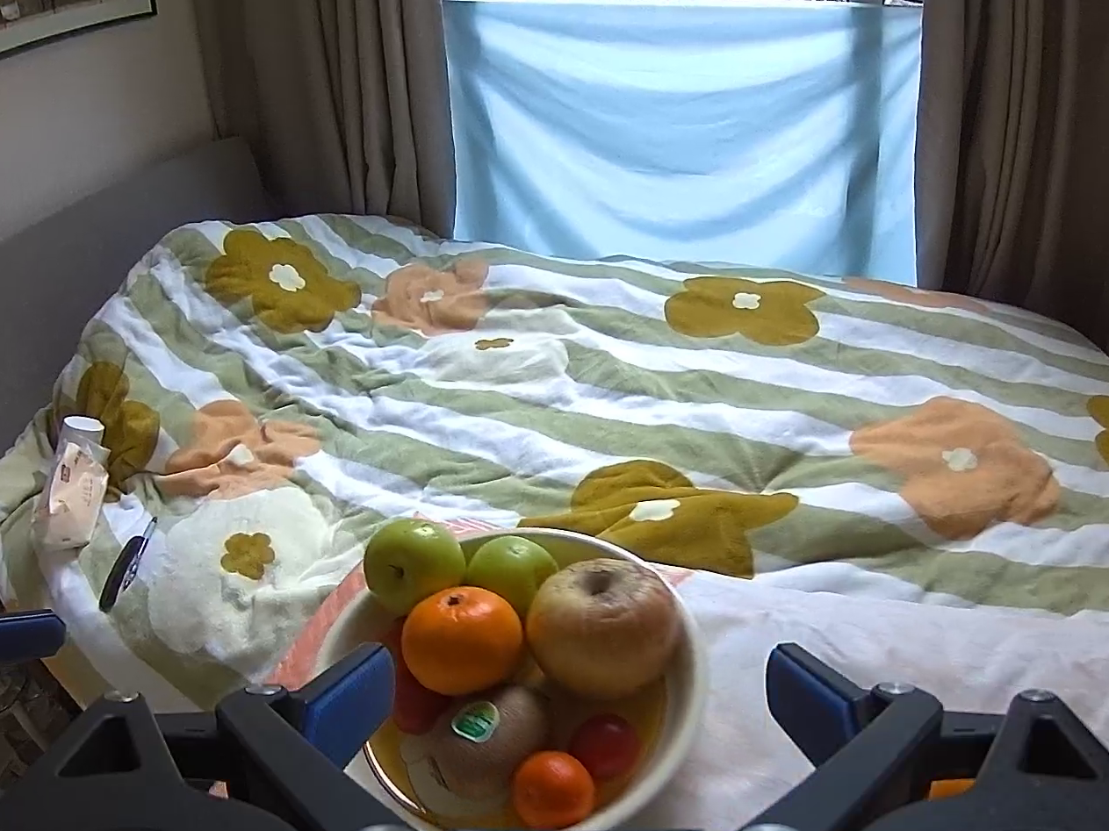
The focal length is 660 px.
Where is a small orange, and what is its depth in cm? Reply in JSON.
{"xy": [462, 641], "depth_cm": 28.7}
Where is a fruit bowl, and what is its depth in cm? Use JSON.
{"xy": [666, 712], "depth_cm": 30.1}
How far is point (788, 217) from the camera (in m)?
1.359
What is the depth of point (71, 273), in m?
0.926
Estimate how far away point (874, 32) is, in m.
1.029
